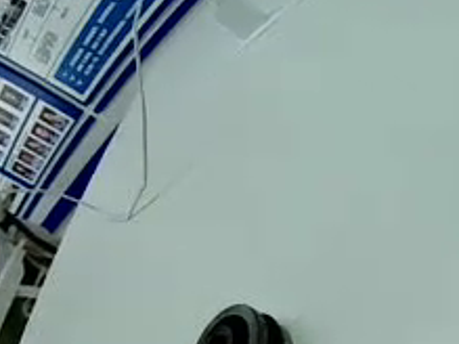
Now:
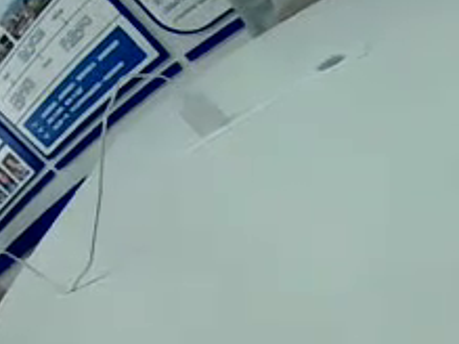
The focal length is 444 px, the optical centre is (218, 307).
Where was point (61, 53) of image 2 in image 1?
[77, 0]
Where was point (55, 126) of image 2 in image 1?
[86, 72]
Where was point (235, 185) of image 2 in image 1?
[291, 73]
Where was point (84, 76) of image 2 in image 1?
[106, 18]
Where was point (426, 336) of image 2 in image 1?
out of view
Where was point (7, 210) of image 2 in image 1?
[53, 162]
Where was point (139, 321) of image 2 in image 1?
[209, 231]
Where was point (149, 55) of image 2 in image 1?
out of view
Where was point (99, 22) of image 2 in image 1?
out of view
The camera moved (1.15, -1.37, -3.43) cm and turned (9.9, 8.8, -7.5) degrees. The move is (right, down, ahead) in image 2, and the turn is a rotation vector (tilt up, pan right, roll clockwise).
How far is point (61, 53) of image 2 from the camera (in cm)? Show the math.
In image 1: (77, 0)
Lens distortion: too large to triangulate
Depth by eye ≈ 215.2 cm
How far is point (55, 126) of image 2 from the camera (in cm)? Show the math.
In image 1: (86, 72)
Lens distortion: too large to triangulate
Depth by eye ≈ 255.5 cm
